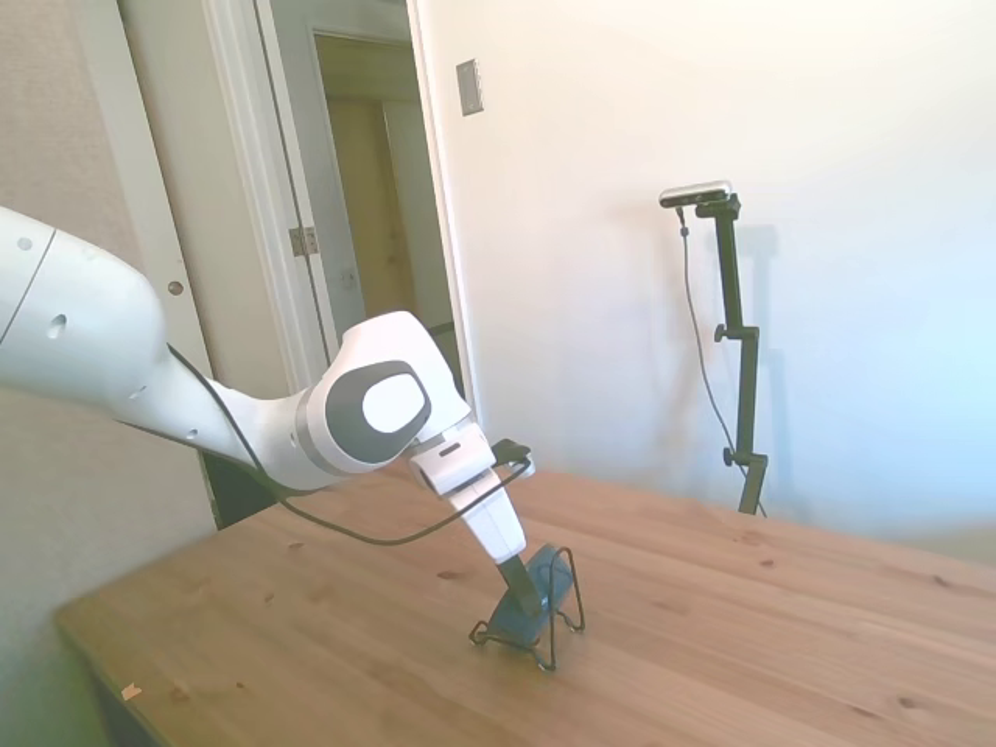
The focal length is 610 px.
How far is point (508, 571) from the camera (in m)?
0.62
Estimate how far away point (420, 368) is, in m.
0.59
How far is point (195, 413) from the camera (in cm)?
52.9
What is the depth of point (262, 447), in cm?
57.1
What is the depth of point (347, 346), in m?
0.58
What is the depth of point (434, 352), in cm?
61.4
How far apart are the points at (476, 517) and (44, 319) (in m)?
0.35
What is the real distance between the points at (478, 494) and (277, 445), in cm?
19.0
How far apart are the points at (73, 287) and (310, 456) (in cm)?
22.5
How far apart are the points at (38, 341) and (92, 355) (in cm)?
2.9
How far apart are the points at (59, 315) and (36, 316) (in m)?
0.01
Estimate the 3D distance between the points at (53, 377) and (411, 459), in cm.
30.7
